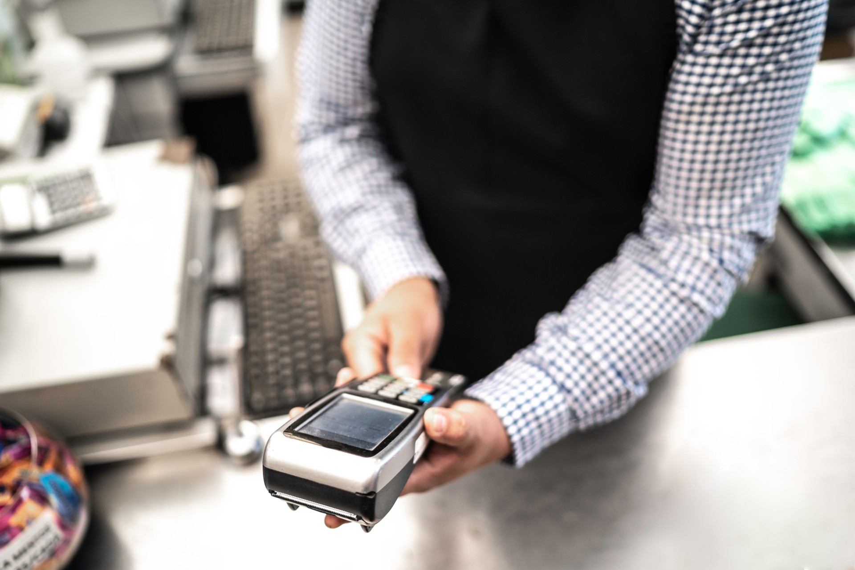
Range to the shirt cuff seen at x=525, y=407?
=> About 68.9 cm
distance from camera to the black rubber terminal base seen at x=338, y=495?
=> About 52.8 cm
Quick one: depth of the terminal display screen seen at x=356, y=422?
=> About 57.7 cm
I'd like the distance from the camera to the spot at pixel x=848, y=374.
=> About 80.0 cm
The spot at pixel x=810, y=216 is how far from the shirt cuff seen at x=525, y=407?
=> About 50.6 cm
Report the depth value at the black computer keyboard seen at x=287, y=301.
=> About 91.9 cm
